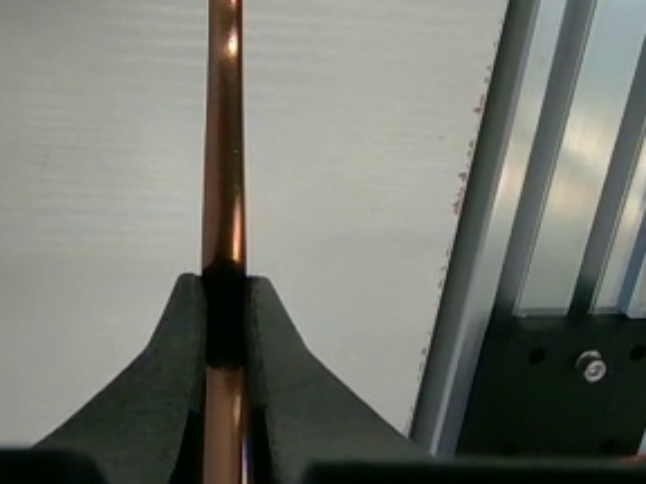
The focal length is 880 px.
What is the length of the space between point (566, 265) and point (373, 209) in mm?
76

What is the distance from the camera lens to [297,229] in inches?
10.48

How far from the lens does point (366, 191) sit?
0.268 m

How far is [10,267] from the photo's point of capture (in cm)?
24.2

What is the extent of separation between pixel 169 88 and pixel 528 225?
0.415 ft

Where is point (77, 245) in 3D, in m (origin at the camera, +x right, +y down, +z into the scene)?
(-0.070, 0.001, 0.246)

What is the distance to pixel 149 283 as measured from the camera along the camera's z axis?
258 mm

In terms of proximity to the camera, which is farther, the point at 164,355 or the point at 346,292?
the point at 346,292

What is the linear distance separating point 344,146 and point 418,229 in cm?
3.9

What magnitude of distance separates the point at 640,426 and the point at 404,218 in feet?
0.432

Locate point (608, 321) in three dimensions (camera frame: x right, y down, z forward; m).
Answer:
(0.099, 0.027, 0.319)

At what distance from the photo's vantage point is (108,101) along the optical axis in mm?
231

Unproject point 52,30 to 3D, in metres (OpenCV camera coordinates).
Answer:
(-0.069, -0.054, 0.218)

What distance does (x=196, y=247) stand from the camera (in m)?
0.258

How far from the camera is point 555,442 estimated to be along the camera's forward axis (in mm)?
334

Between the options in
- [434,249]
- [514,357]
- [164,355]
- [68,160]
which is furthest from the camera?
[514,357]

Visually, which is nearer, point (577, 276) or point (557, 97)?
point (557, 97)

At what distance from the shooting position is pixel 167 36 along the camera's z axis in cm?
22.8

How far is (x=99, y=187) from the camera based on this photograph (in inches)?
9.47

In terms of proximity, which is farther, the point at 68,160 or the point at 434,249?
the point at 434,249

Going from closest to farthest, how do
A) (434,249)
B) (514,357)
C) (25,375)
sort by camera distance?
(25,375), (434,249), (514,357)

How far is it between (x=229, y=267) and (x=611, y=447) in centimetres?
25.4
